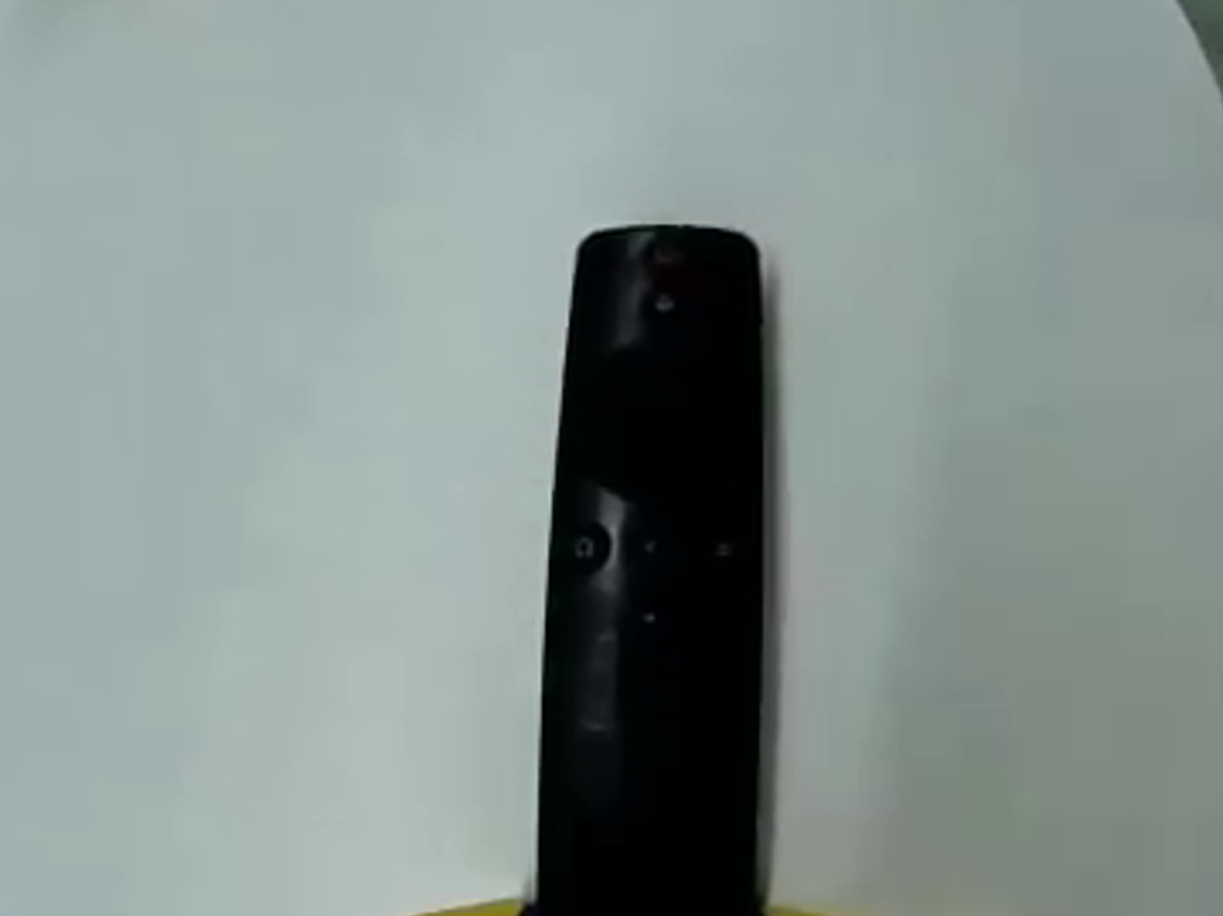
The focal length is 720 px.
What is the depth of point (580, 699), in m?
0.112
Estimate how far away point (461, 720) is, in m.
0.131
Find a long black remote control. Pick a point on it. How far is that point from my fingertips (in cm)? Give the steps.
Where the fingertips would meet: at (647, 828), depth ~ 12.4 cm
Long black remote control: at (659, 594), depth ~ 11.5 cm
Ahead = object depth - fingertip depth = 11.5 - 12.4 = -0.9 cm
Right of the fingertips ~ 0.2 cm
Down from the fingertips ~ -4.4 cm
Distance = sqrt(ahead**2 + right**2 + down**2) = sqrt((-0.9)**2 + 0.2**2 + (-4.4)**2) = 4.5 cm
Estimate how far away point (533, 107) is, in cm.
15.9
